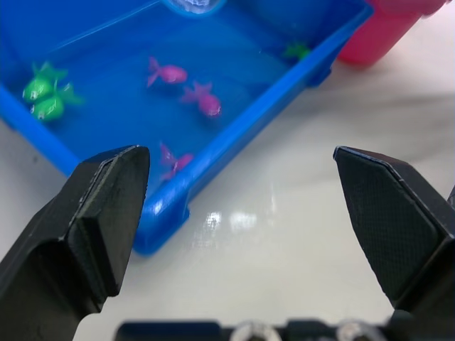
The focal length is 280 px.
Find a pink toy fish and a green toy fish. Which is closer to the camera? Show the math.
Pink toy fish: pixel (173, 74), depth ~ 25.4 cm
Green toy fish: pixel (296, 50), depth ~ 30.2 cm
Compare the depths: 25.4 < 30.2
Closer to the camera: pink toy fish
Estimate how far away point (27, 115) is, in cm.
15.0
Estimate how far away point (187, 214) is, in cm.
20.0
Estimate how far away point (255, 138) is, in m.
0.265
